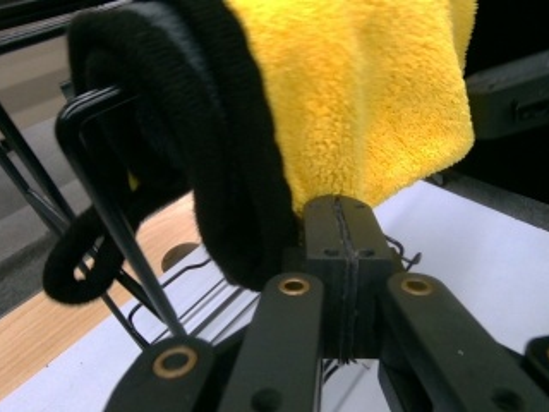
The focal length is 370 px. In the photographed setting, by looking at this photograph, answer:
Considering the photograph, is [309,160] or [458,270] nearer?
[309,160]

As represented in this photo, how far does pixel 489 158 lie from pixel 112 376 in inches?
49.60

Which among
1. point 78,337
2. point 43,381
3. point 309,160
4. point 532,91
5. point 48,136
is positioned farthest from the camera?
point 48,136

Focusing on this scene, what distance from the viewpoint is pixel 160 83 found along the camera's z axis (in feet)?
0.277

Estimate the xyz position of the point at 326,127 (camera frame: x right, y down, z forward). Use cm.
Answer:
(1.6, -2.4, 11.4)

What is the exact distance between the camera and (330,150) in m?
0.116

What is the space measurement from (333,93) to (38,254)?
139.6 centimetres

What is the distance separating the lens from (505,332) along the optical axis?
30.1cm

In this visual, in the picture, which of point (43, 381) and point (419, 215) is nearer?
point (43, 381)

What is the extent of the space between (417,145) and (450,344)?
0.102m

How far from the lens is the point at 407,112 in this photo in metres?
0.128

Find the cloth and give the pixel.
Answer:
(361, 103)

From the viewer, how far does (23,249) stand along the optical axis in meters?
1.269

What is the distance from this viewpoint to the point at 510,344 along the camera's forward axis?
293 mm

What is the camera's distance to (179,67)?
85 mm

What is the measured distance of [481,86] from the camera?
0.493 ft

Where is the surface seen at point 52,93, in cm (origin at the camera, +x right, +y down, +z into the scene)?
(-69.9, -35.5, 121.0)

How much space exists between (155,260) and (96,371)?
0.129 m
